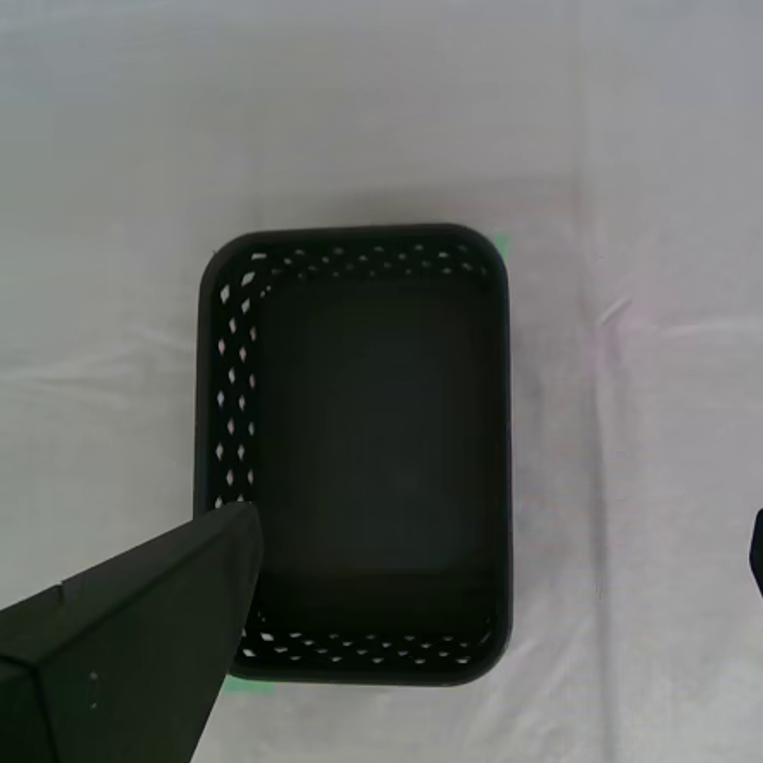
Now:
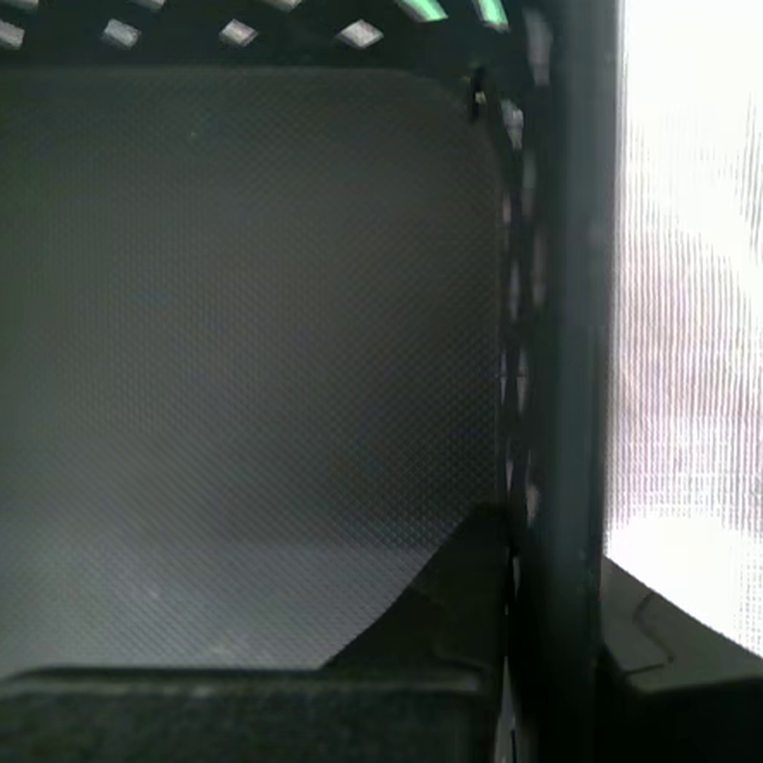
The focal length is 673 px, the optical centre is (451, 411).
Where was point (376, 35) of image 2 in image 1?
[450, 270]
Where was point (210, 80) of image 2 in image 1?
[397, 283]
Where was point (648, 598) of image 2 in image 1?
on the gripper
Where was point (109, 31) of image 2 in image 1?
[369, 273]
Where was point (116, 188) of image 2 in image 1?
[366, 320]
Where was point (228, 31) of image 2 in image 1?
[406, 271]
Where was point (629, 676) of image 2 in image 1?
on the gripper
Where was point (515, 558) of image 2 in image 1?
on the gripper
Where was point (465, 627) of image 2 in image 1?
on the gripper
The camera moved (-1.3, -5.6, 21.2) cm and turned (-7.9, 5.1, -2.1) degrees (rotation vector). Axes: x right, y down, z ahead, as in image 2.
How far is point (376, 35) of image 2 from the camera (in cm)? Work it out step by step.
In image 1: (450, 270)
Lens distortion: small
Corrected for the turn = (450, 270) rotated by (7.9, -5.1, 2.1) degrees = (396, 168)
Parallax in y = 168 - 35 = 133 px
Pixels from centre = 168 - 411 = -243 px
Depth = (focal length * move down - pixels from centre * move ahead) / parallax = (673 * (-5.6) - (-243) * 21.2) / 133 = (-3768.8 - (-5151.6)) / 133 = 1382.8 / 133 = 10.4 cm
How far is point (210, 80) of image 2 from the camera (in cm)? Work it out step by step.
In image 1: (397, 283)
Lens distortion: small
Corrected for the turn = (397, 283) rotated by (7.9, -5.1, 2.1) degrees = (340, 178)
Parallax in x = 340 - 210 = 130 px
Pixels from centre = 340 - 451 = -111 px
Depth = (focal length * move right - pixels from centre * move ahead) / parallax = (673 * (-1.3) - (-111) * 21.2) / 130 = (-874.9 - (-2353.2)) / 130 = 1478.3 / 130 = 11.4 cm
